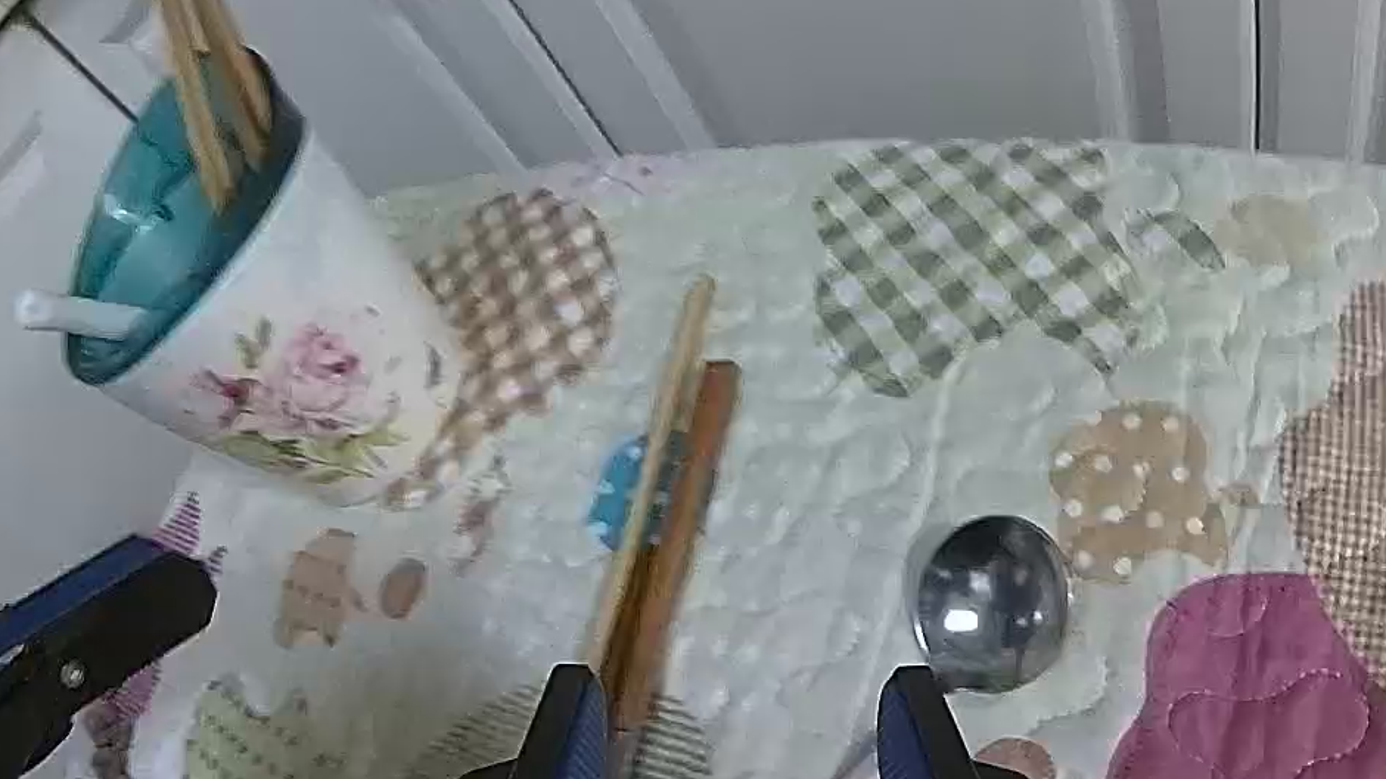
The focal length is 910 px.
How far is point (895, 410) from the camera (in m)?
0.25
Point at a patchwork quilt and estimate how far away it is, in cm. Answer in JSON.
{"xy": [1352, 446], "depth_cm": 19.0}
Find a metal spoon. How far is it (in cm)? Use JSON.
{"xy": [993, 586], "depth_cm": 19.5}
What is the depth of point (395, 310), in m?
0.29
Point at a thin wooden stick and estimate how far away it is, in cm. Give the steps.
Position in the image: (714, 406)
Opposite edges: (624, 727), (723, 362)
Size in pixels = √((723 - 624)² + (727 - 362)²) = 378 px
Actual size ≈ 11.2 cm
Distance = focal length × actual size / size in pixels = 910 × 11.2 / 378 = 27.0 cm
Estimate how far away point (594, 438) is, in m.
0.29
